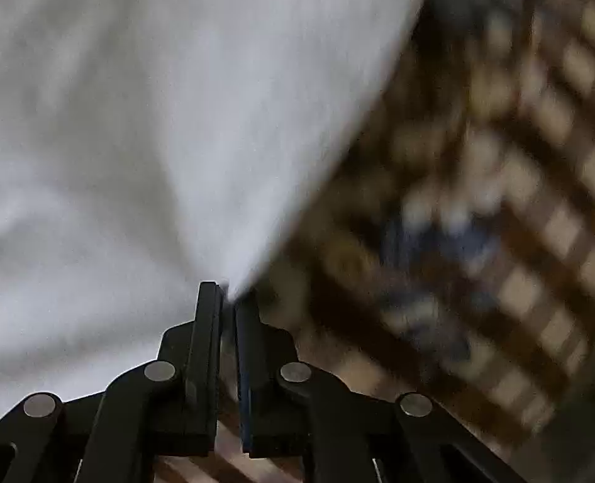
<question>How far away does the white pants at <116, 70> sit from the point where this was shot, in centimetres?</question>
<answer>Approximately 11.3 cm.</answer>
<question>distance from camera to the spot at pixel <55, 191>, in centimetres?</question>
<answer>Approximately 12.2 cm.</answer>
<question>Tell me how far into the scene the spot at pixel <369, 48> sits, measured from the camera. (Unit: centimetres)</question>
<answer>Approximately 10.0 cm.</answer>
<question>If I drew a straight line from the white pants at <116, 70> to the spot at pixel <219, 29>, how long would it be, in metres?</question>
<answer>Approximately 0.040 m.</answer>
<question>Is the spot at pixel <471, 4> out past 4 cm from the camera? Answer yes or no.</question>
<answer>Yes.</answer>
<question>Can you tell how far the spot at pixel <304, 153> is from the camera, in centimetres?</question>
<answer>Approximately 10.7 cm.</answer>
